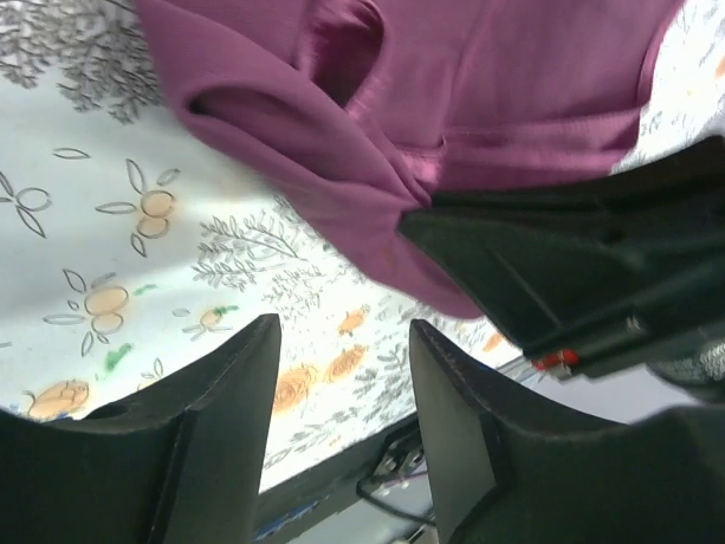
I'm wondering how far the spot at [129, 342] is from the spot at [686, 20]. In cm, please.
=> 36.1
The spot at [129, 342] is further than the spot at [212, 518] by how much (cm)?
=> 8.2
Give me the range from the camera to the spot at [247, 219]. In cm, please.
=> 16.1
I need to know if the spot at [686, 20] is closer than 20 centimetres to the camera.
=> no
